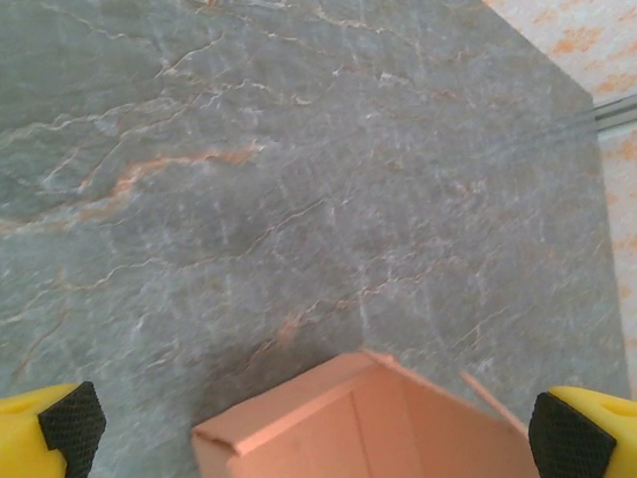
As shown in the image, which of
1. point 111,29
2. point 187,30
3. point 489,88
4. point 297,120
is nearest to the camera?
point 111,29

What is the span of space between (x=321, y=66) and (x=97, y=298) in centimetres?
20.3

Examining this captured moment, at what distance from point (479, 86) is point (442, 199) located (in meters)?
0.149

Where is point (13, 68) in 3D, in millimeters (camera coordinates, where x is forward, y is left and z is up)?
(182, 125, 70)

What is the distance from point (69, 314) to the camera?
182 mm

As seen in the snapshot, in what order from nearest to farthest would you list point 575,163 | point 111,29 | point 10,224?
point 10,224 → point 111,29 → point 575,163

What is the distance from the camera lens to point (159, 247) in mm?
212

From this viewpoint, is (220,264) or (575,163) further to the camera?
(575,163)

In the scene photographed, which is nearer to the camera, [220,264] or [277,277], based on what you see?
[220,264]

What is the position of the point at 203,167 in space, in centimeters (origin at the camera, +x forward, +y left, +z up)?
(23.3, 5.9, 3.7)

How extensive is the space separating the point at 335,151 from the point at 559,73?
0.456 meters

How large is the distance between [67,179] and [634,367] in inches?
28.49

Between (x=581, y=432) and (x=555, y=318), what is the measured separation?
453 millimetres

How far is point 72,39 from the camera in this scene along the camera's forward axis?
0.652ft

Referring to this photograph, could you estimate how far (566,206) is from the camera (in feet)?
1.784

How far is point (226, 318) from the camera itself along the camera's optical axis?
0.750ft

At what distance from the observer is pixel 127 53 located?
215 millimetres

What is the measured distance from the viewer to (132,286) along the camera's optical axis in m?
0.200

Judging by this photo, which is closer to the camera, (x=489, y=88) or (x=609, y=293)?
(x=489, y=88)

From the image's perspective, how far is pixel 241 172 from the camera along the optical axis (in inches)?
9.77

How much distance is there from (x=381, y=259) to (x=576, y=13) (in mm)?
408

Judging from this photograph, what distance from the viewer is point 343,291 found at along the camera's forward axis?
0.934ft

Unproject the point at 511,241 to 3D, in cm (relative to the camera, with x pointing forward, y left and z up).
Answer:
(44.0, -18.6, -0.3)
